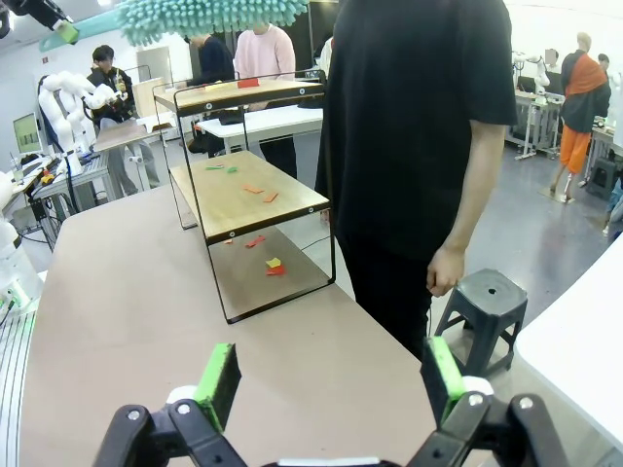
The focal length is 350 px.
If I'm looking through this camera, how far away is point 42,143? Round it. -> It's roughly 238 cm from the lens.
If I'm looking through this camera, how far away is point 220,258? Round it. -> It's roughly 73 cm from the lens.
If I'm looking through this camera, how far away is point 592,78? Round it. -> It's roughly 188 cm from the lens.
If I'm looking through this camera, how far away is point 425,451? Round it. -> It's roughly 7 cm from the lens.
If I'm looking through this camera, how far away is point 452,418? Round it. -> It's roughly 8 cm from the lens.
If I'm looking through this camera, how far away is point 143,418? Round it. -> It's roughly 8 cm from the lens.
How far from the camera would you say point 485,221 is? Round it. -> Point 485,221 sits about 244 cm away.
